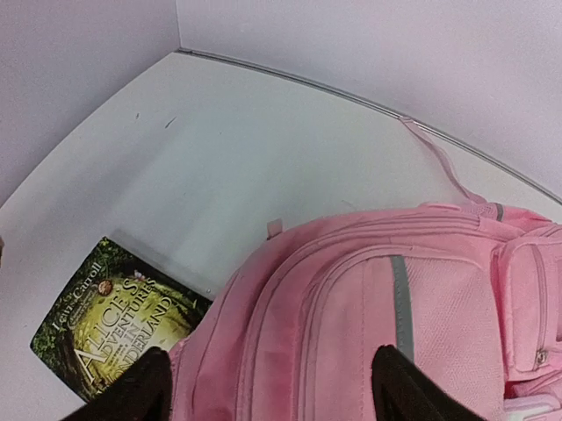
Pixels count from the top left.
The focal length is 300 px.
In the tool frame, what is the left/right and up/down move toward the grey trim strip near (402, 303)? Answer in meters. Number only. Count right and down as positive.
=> 0.079, 0.043
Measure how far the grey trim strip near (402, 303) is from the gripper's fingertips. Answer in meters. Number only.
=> 0.114
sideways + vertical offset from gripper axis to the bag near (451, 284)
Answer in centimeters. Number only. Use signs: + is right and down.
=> 12.2, 4.0
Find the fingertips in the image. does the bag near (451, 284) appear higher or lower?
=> higher
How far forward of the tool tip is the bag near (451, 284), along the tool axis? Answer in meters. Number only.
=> 0.080
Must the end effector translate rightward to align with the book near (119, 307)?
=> no
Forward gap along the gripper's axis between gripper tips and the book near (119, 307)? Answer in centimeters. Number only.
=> 12.5
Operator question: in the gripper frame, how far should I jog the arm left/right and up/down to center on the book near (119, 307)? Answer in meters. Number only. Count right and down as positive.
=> -0.149, 0.107
